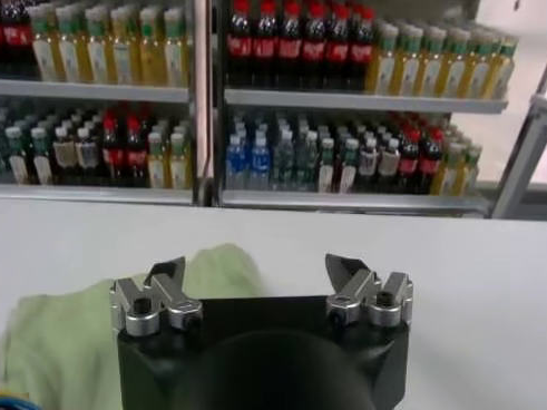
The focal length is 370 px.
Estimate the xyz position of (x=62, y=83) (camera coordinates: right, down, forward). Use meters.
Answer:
(-0.618, -0.357, 1.048)

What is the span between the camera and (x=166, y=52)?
3.407 feet

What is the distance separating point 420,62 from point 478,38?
0.176 meters

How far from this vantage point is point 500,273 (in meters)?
0.295

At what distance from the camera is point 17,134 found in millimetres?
1108

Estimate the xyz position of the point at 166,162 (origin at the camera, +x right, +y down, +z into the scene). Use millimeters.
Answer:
(-349, -140, 1182)

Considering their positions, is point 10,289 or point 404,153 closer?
point 10,289

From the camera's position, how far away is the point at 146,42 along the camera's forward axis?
103.5 centimetres

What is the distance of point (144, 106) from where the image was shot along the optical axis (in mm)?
1267

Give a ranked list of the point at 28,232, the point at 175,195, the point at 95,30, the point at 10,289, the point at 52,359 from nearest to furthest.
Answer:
the point at 52,359 → the point at 10,289 → the point at 28,232 → the point at 95,30 → the point at 175,195

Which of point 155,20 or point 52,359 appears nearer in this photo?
point 52,359

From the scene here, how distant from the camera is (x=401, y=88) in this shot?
111.9 centimetres

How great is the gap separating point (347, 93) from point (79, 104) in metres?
0.943

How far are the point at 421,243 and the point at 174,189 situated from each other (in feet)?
3.257

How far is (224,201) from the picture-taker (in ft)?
3.882

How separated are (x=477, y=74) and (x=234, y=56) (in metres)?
0.731

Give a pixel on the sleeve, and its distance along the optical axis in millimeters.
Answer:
(81,322), 222 millimeters

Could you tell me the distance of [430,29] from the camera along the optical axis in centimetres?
107.2
